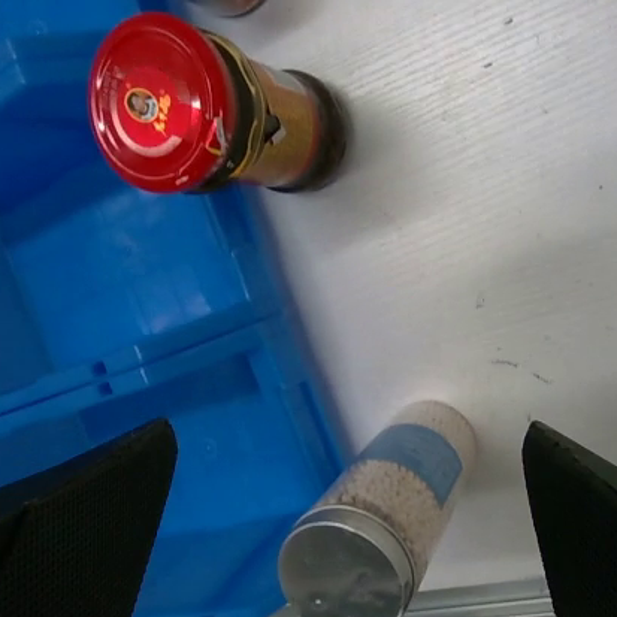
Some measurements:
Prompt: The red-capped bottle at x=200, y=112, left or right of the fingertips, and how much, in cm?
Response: From here, 5.9 cm left.

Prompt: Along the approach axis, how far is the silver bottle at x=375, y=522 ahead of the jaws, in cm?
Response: Something like 2.0 cm.

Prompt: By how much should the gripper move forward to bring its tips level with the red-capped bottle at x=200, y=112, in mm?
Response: 130 mm more.

